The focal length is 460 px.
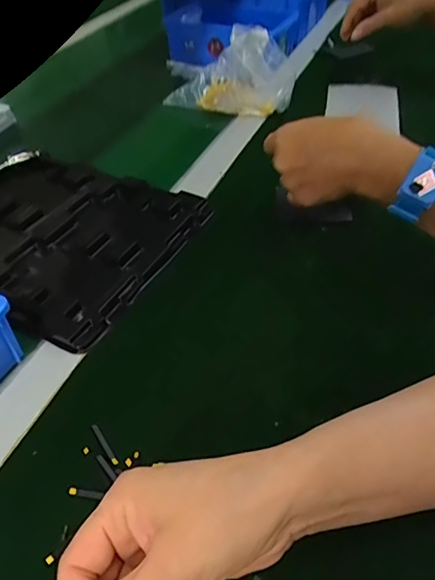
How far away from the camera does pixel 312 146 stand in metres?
0.390

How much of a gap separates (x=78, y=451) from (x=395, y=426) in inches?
7.97

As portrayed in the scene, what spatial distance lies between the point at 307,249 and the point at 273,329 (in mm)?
114

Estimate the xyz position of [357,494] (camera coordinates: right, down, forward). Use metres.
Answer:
(0.068, 0.099, 0.223)

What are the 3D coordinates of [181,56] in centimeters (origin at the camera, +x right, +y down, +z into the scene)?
(-6.6, -42.5, 83.8)

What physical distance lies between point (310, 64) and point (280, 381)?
2.574 feet

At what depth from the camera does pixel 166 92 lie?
0.737 m

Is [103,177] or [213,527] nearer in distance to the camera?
[213,527]

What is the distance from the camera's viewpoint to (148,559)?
187 mm

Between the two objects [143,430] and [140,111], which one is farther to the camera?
[140,111]

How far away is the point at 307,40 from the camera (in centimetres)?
90.2

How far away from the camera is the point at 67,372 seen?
36.0 centimetres

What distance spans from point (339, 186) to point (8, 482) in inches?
13.19

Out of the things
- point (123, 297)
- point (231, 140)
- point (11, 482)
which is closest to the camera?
point (11, 482)

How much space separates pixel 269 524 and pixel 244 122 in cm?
60.8

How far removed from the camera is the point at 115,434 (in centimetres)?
31.7

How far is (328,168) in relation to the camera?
39.2cm

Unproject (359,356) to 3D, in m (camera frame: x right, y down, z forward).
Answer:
(0.111, 0.052, 0.359)

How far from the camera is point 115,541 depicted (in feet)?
0.682

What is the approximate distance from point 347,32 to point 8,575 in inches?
32.71

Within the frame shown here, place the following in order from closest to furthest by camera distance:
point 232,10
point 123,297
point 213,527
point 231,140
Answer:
1. point 213,527
2. point 123,297
3. point 231,140
4. point 232,10

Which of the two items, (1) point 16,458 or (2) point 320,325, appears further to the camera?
(2) point 320,325

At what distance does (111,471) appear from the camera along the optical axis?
298 mm
